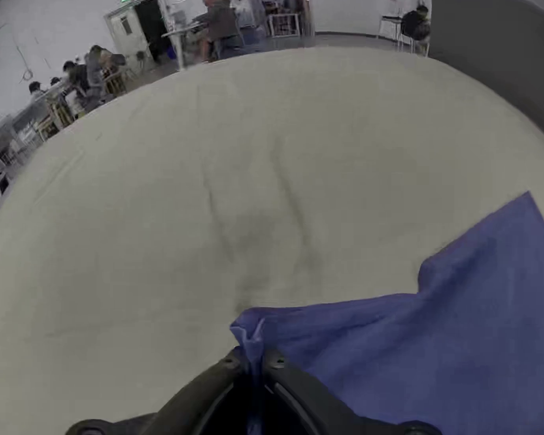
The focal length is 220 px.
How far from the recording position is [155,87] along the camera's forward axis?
58.6 cm

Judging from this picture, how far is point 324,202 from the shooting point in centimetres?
18.3

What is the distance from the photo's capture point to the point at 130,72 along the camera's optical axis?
3700mm

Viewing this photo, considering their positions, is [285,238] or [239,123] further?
[239,123]

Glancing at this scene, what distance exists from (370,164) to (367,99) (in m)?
0.188

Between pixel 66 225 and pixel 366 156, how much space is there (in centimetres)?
36.3

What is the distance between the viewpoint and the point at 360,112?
290 millimetres

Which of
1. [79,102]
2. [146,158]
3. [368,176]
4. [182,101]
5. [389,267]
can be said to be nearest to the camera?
[389,267]

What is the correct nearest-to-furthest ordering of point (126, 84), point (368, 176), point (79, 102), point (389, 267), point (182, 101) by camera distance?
point (389, 267) < point (368, 176) < point (182, 101) < point (79, 102) < point (126, 84)

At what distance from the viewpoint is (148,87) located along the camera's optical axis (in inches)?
24.39

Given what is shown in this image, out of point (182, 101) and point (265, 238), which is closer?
point (265, 238)

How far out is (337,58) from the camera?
21.89 inches

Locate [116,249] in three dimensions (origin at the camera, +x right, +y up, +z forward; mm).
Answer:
(-142, -26, 171)

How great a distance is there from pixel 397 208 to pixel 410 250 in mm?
41

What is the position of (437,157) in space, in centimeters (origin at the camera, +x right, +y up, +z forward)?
(19.4, 7.6, 21.7)

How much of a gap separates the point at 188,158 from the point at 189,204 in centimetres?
8.0

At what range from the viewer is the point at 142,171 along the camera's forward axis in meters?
0.247

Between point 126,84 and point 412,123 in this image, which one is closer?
point 412,123

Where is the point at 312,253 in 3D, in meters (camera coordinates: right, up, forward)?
(0.028, -0.025, 0.153)

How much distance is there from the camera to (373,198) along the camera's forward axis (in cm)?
18.2

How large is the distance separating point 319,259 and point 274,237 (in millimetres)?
37

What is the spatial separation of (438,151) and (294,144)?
181 mm

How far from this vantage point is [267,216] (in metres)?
0.178
